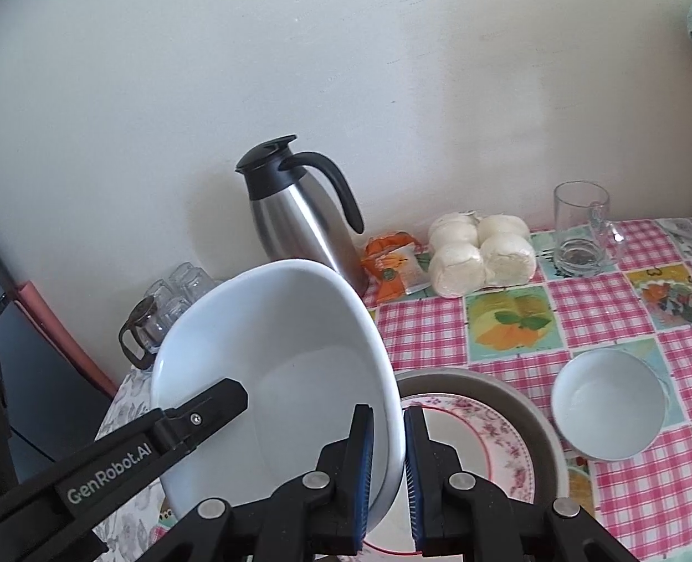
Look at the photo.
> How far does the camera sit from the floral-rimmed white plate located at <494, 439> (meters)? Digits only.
0.246
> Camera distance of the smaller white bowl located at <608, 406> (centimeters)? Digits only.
23.0
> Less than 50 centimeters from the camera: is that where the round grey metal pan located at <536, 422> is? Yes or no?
yes
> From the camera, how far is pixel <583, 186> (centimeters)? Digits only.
37.0
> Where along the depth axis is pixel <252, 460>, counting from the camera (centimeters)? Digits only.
14.4
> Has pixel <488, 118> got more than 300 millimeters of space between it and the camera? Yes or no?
yes
